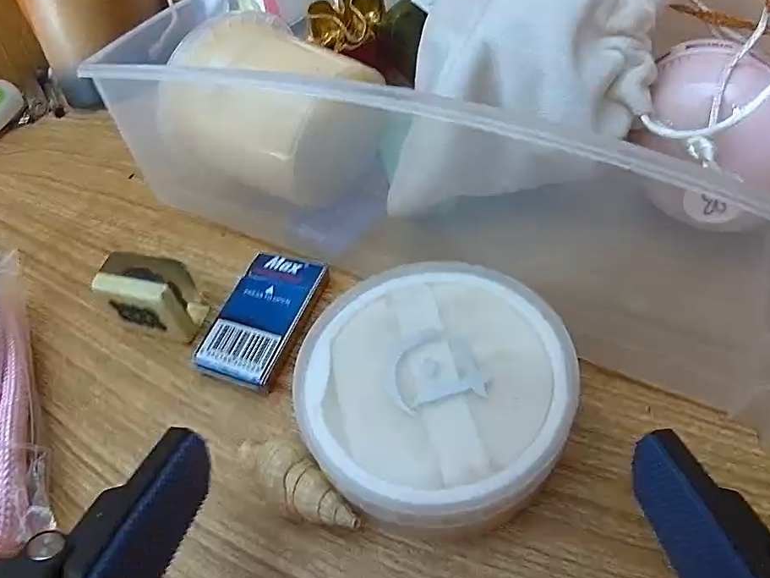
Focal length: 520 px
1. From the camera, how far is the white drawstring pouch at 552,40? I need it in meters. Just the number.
0.119
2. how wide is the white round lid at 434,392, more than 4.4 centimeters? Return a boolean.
true
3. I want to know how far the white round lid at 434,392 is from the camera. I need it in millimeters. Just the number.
111
